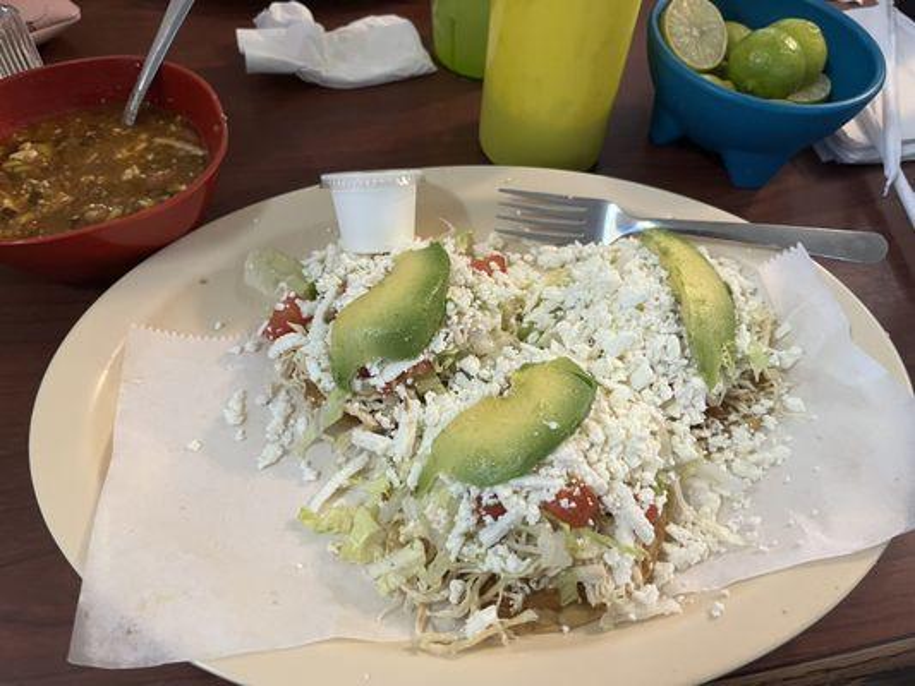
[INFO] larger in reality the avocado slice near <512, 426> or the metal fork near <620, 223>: metal fork
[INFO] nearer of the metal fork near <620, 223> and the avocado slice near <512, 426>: avocado slice
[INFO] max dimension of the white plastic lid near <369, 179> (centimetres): 4.5
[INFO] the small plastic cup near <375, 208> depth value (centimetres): 56.2
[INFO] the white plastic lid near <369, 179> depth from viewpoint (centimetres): 56.1
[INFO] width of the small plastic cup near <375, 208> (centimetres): 4.6
